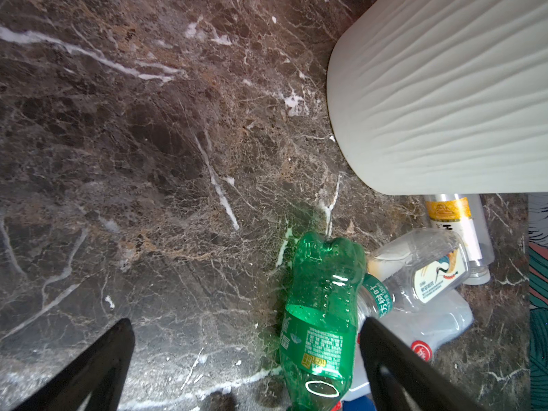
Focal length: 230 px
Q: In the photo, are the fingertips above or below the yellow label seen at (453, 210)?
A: In the photo, the fingertips are below the yellow label seen at (453, 210).
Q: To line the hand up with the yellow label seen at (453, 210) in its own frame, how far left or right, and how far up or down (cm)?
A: It's 28.4cm right and 6.5cm down in the gripper's frame.
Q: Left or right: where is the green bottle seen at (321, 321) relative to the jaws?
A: From what I can see, right.
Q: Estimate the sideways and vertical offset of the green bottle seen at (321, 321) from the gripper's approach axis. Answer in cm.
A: Move the gripper 6.0cm right and 7.1cm down.
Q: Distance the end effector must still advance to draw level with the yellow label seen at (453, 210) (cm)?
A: It's 20.6cm.
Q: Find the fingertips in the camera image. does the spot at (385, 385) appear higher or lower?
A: The spot at (385, 385) is lower in the camera image.
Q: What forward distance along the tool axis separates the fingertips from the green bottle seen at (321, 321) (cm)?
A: About 5.7cm, forward only.
